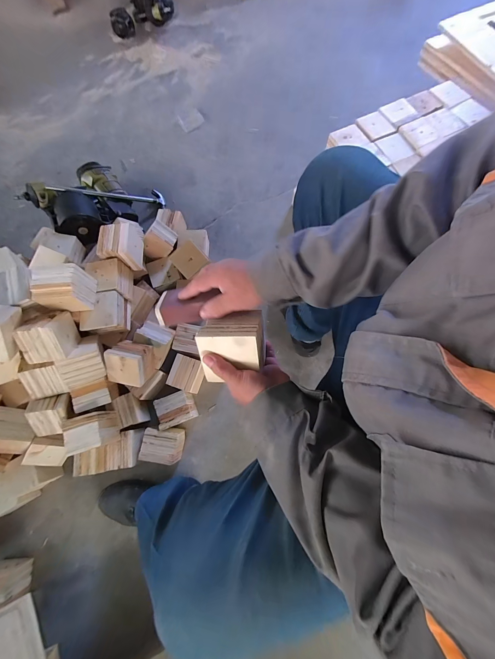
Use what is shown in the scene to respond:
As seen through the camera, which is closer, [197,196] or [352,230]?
[352,230]

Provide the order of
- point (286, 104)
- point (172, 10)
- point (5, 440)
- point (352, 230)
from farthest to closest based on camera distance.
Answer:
1. point (172, 10)
2. point (286, 104)
3. point (5, 440)
4. point (352, 230)

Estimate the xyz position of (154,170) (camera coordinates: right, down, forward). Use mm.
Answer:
(-371, -638, 1062)

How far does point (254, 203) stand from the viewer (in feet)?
3.384

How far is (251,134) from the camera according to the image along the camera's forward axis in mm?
1116

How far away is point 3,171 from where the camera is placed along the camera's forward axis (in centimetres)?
109.5

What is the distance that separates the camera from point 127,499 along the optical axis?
0.741 m

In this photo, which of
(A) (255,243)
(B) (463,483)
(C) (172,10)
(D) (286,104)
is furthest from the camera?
(C) (172,10)

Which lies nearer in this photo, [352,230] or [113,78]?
[352,230]

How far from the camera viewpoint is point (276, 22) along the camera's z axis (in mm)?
1311

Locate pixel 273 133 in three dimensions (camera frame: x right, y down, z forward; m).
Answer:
(0.108, -0.816, 1.106)

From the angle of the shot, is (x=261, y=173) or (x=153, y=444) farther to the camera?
(x=261, y=173)

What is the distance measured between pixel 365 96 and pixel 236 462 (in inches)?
62.08

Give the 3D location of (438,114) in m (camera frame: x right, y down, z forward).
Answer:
(0.586, -0.661, 0.816)

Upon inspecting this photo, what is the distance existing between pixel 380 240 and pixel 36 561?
1198mm

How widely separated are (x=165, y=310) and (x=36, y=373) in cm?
44.5

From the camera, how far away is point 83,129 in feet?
3.667

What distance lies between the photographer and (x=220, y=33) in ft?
4.266

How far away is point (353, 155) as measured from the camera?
0.485 metres

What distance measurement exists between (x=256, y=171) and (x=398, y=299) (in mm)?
1008

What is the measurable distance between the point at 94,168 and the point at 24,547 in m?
1.251

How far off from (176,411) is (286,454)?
0.477 metres

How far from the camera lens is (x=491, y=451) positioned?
13.5cm
